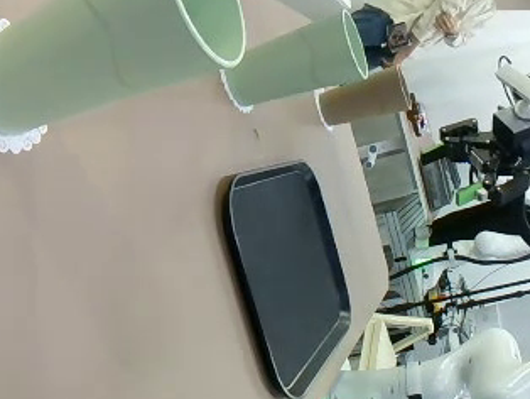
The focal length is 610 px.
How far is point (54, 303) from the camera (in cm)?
36.9
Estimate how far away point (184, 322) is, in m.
0.529
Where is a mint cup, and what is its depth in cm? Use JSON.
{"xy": [107, 34], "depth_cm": 27.6}
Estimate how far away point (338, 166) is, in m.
1.272
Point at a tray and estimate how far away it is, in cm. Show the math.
Location: (287, 271)
Opposite edges: (261, 171), (316, 375)
Span in pixels = sqrt((316 - 261)^2 + (375 - 171)^2) = 211 px
Actual span ≈ 27.9 cm
Distance = focal length * actual span / span in pixels = 610 * 27.9 / 211 = 80.7 cm
